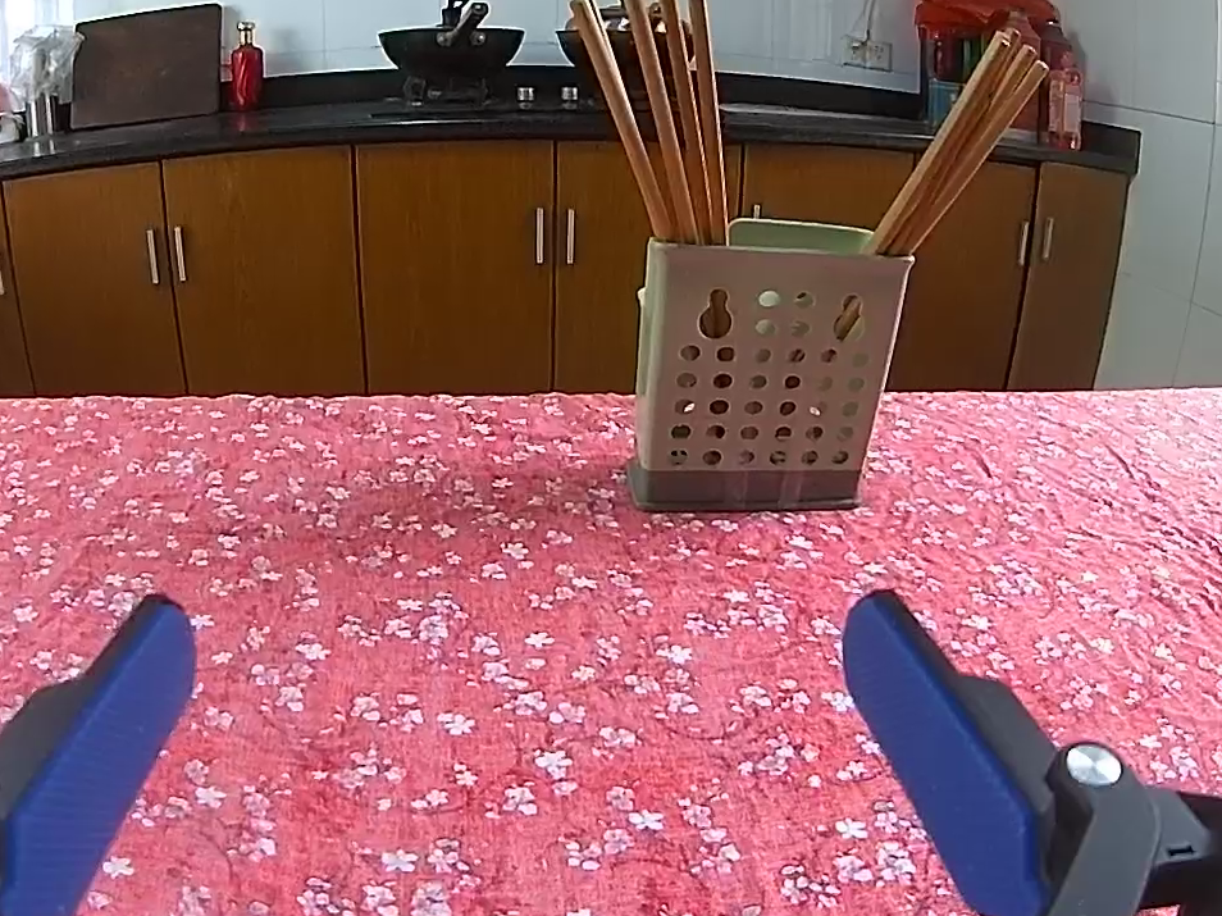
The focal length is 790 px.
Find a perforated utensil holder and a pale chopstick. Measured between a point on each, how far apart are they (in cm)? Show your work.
Perforated utensil holder: pixel (764, 343), depth ≈ 37.8 cm
Pale chopstick: pixel (586, 8), depth ≈ 28.8 cm
Gap in the image plane ≈ 16.0 cm
Depth gap = 37.8 − 28.8 = 9.0 cm
Distance = √(gap in the image plane² + depth gap²) = √(16.0² + 9.0²) = 18.4 cm
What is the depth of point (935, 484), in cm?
43.6
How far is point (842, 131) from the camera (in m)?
1.511
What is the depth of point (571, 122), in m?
1.454
